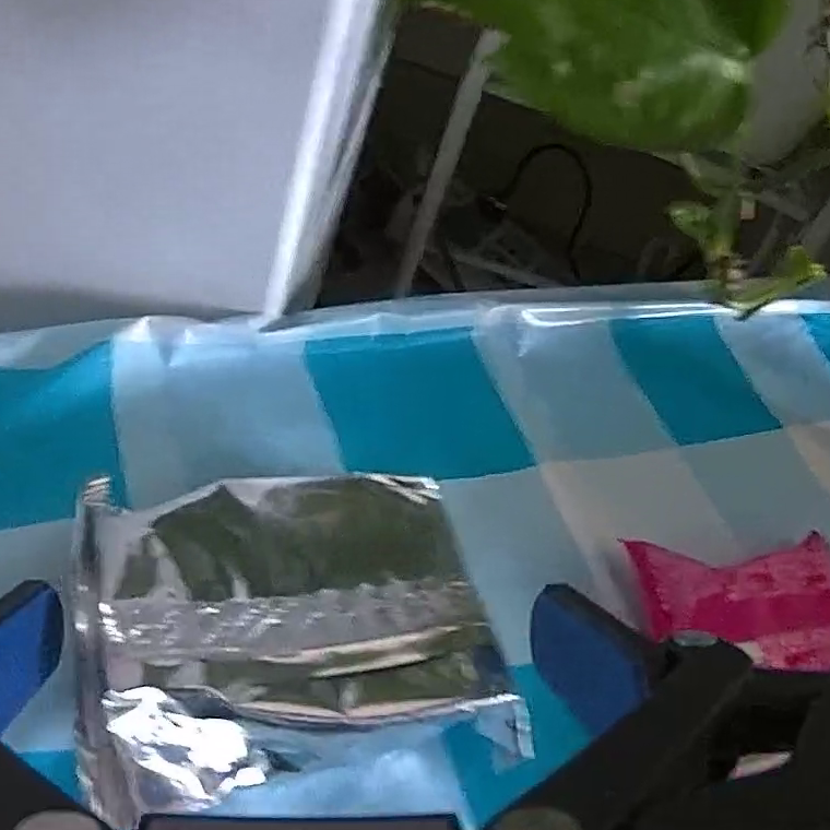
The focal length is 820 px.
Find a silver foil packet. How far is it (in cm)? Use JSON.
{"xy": [261, 630], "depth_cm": 14.5}
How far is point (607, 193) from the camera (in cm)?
64.0
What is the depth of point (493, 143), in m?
0.658
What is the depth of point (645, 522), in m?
0.215
